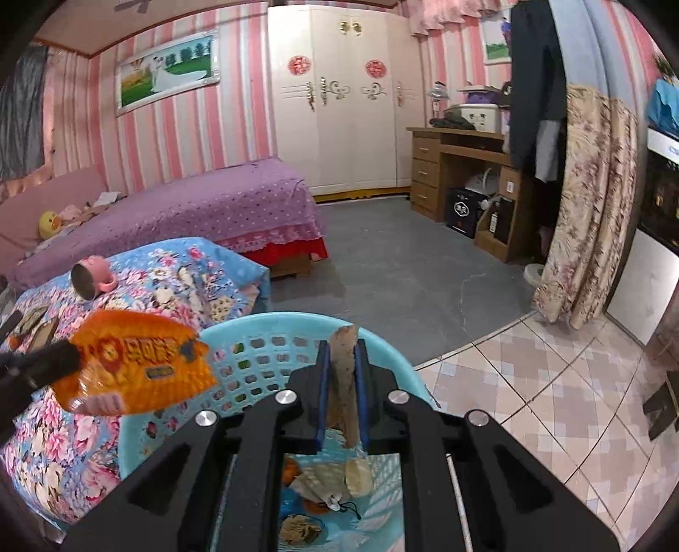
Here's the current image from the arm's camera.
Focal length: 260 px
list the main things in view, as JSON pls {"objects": ["light blue plastic basket", "orange packet", "pink cup", "floral cover", "bed", "wardrobe", "wooden desk", "curtain", "framed picture", "black gripper"]}
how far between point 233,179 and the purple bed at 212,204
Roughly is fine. 18 inches.
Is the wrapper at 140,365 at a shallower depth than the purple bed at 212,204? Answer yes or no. Yes.
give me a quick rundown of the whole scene A bedroom with pink striped walls, a purple-covered bed, a white wardrobe and a wooden desk on a grey floor. In front, a light blue plastic basket with some trash in it sits beside a floral-covered surface. Black gripper parts reach in from the bottom and the left, with an orange packet at the left one.
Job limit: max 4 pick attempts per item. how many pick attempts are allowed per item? Up to 4 pick attempts are allowed per item.
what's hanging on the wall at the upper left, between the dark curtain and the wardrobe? a framed picture
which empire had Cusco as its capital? the Inca Empire
